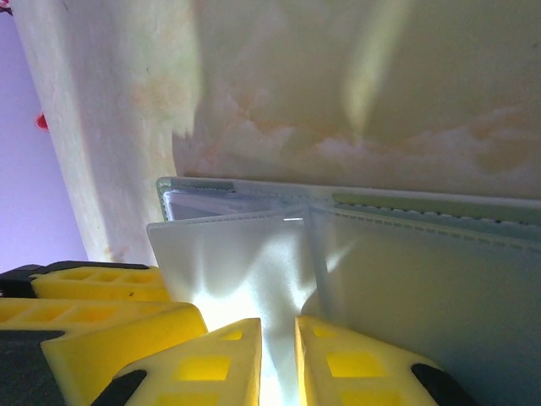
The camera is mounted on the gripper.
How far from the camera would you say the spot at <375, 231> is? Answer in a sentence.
The spot at <375, 231> is at a depth of 7.1 cm.
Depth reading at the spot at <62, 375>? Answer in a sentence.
The z-distance from the camera to the spot at <62, 375> is 7.3 cm.
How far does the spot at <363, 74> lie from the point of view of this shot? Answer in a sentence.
In this image, the depth of the spot at <363, 74> is roughly 6.4 cm.
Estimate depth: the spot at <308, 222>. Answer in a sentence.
The distance between the camera and the spot at <308, 222> comes out to 8.5 cm.
